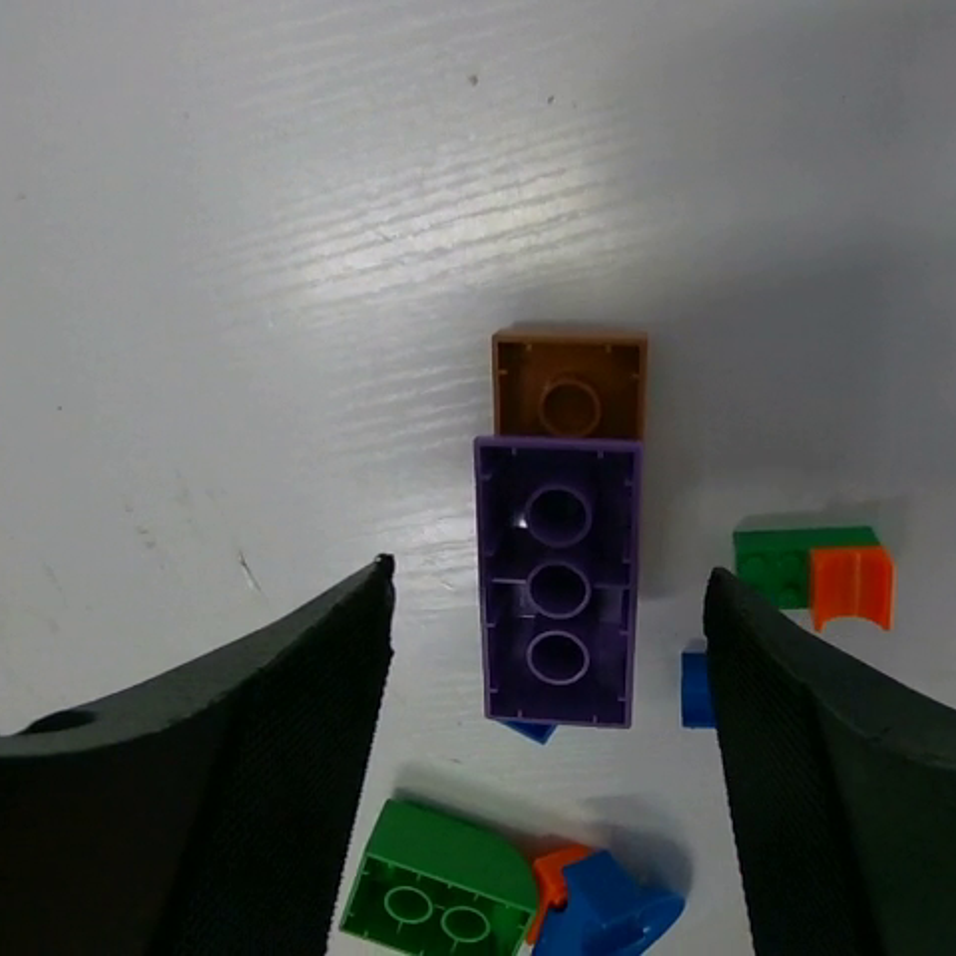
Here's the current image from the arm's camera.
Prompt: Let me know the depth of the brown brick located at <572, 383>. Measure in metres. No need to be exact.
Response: 0.16 m from the camera.

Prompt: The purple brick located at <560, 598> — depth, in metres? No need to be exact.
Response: I'd say 0.16 m.

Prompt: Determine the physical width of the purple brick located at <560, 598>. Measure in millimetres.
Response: Maybe 31 mm.

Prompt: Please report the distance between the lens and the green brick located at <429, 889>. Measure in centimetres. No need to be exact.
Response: Somewhere near 20 cm.

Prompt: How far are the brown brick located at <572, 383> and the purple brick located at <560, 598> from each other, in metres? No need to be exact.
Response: Straight line: 0.04 m.

